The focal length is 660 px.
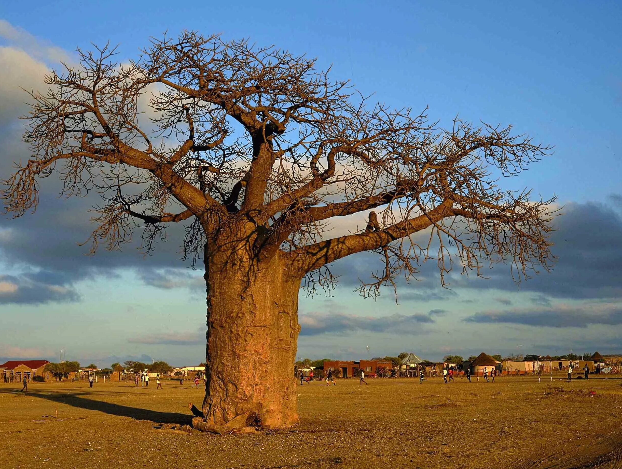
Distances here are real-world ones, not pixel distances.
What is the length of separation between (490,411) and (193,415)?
24.0 feet

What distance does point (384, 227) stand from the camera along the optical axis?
11846 mm

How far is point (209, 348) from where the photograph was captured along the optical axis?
11.8 meters

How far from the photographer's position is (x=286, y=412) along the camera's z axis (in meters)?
11.9

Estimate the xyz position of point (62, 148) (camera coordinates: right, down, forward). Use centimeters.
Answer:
(-445, -153, 1182)

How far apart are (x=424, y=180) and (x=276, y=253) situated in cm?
290

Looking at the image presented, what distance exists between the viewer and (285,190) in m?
10.8

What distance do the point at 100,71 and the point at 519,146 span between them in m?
7.97

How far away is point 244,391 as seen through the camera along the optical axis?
11.4 m

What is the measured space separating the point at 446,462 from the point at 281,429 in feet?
12.9

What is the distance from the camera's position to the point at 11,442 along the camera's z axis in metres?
11.2

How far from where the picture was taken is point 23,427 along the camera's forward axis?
13.9 m

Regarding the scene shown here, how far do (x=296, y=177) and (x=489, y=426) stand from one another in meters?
5.85

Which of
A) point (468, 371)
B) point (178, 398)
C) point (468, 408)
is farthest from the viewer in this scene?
point (468, 371)

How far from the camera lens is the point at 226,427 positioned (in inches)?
439

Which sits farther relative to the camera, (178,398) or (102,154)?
(178,398)

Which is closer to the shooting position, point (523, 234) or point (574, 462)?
point (574, 462)

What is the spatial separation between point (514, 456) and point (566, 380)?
44.2 meters

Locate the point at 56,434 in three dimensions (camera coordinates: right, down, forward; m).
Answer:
(-4.70, 3.71, 12.24)

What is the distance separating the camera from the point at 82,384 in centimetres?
5635

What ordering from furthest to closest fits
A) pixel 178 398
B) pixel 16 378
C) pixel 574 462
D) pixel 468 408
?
1. pixel 16 378
2. pixel 178 398
3. pixel 468 408
4. pixel 574 462

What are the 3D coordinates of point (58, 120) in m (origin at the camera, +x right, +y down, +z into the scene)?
(-4.57, -2.06, 11.96)

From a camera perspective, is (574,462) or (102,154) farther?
(102,154)
